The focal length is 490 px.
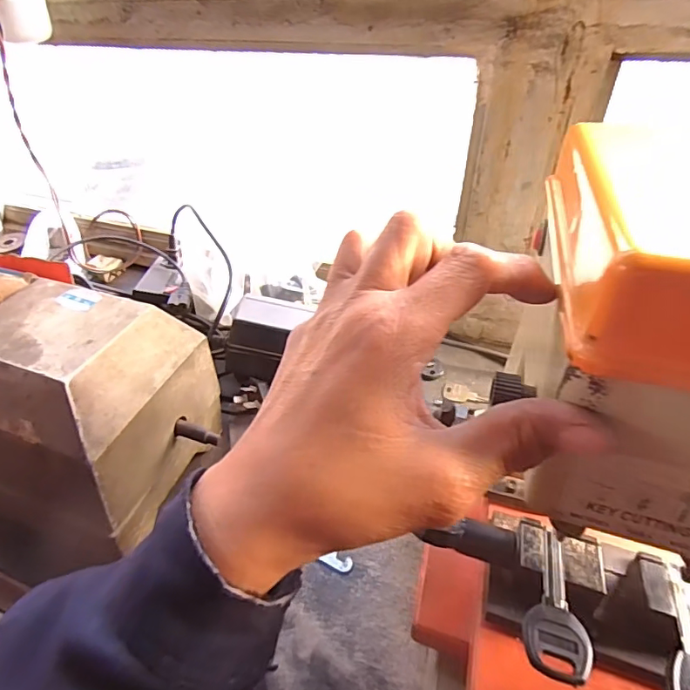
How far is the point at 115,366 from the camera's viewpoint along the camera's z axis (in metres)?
0.32

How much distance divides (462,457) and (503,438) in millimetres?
17

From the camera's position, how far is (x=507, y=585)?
28.5 centimetres

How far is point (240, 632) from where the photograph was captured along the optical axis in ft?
0.61

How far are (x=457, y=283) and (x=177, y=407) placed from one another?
0.856 feet

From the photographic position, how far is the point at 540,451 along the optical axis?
186 millimetres

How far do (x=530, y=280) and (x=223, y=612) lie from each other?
16.6 centimetres

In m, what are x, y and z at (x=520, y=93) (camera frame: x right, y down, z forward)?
(0.143, -0.207, 0.399)

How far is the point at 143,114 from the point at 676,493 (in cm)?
67.3

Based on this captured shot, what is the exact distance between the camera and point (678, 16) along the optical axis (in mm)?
339

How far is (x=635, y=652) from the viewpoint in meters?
0.26

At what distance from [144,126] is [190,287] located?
26.8cm

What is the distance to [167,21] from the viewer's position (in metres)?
0.42

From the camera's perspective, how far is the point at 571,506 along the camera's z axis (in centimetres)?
22.9

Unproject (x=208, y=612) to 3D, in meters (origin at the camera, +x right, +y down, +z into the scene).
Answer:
(-0.048, 0.091, 0.177)

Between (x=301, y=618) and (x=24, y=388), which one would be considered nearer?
(x=24, y=388)

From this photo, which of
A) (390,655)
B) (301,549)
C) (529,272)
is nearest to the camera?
(301,549)

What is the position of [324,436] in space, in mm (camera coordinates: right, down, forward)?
(-8, 32, 180)

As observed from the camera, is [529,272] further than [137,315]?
No

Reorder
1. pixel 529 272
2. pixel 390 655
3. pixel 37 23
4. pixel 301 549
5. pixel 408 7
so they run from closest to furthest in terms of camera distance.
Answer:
pixel 301 549 < pixel 529 272 < pixel 390 655 < pixel 408 7 < pixel 37 23

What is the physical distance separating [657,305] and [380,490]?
0.10 m

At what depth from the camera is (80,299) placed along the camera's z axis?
1.168 ft
